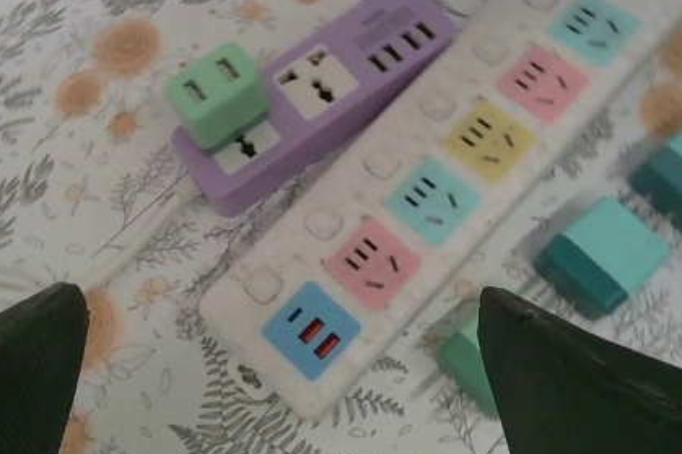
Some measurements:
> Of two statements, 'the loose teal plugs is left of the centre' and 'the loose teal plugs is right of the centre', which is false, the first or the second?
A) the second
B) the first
B) the first
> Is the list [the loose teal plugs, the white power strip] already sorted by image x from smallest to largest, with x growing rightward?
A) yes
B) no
B) no
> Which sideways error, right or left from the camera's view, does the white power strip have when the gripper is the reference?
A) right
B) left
A) right
